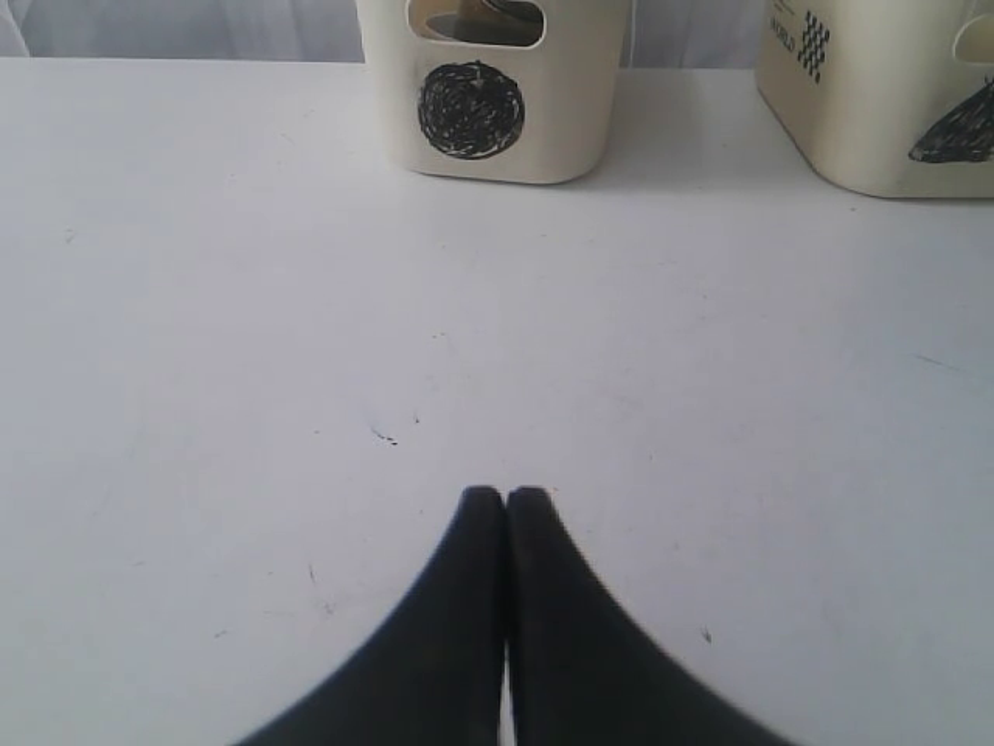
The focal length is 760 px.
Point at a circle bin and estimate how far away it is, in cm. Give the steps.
Position in the image: (485, 100)
Opposite edges: (376, 91), (612, 91)
Span in pixels = 612 - 376 = 236 px
Real span ≈ 14.7 cm
Distance from the camera = focal length × real span / span in pixels = 760 × 14.7 / 236 = 47.3 cm
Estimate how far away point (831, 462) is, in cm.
32.4
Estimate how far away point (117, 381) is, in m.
0.353
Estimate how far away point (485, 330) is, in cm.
38.9
